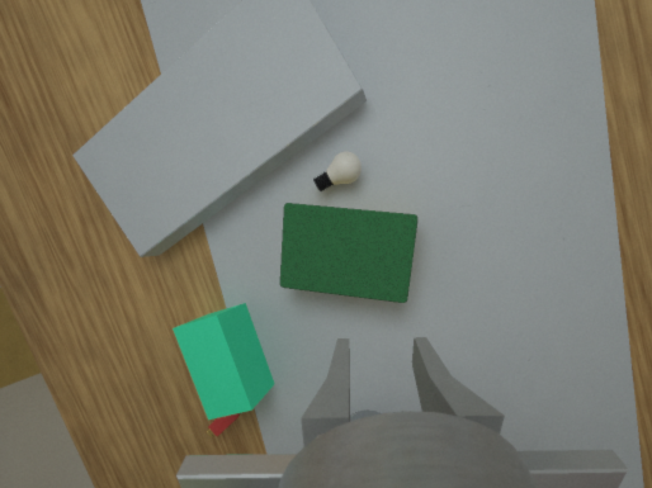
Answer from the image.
Up or down from the gripper's aim in the wrist cam: how far to point (x=612, y=160), in centimeters?
Answer: You need 5.7 centimetres up.
The gripper must shift which way to line up with the plug near (x=221, y=425), left or right?
Answer: That's left.
How do I reposition the tool tip sideways and up or down so it's aimed at the bulb near (x=340, y=171), in centimeters?
Answer: I'd say 1.9 centimetres left and 4.9 centimetres up.
